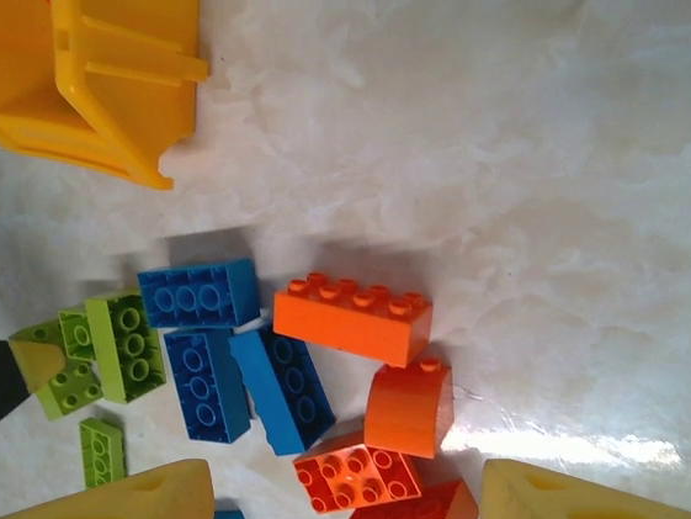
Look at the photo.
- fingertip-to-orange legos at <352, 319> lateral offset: Right: 0.004 m
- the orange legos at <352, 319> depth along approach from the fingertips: 0.107 m
